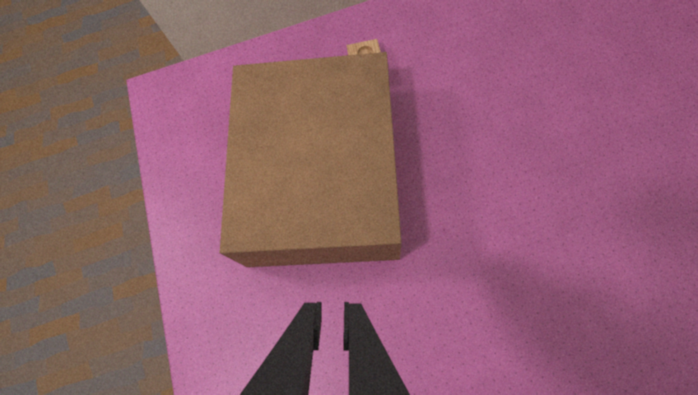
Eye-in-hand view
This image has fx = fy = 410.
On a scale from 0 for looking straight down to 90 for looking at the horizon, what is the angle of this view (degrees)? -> 20
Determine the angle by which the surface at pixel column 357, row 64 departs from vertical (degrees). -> 90
